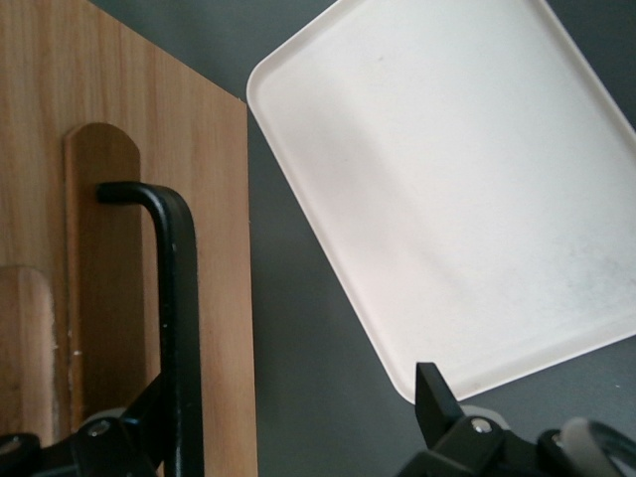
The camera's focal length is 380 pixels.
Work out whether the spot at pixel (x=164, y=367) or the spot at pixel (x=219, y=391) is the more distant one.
The spot at pixel (x=219, y=391).
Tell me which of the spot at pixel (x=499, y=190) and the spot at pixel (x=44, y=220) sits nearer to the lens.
The spot at pixel (x=44, y=220).
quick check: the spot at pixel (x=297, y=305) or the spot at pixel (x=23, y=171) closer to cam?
The spot at pixel (x=23, y=171).
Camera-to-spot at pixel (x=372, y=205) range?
0.371 m.
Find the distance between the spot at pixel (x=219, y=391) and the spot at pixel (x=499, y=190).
0.277 m.
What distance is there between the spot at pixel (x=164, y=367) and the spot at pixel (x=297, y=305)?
0.286 m.
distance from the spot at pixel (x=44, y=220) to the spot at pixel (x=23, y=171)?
0.016 m.
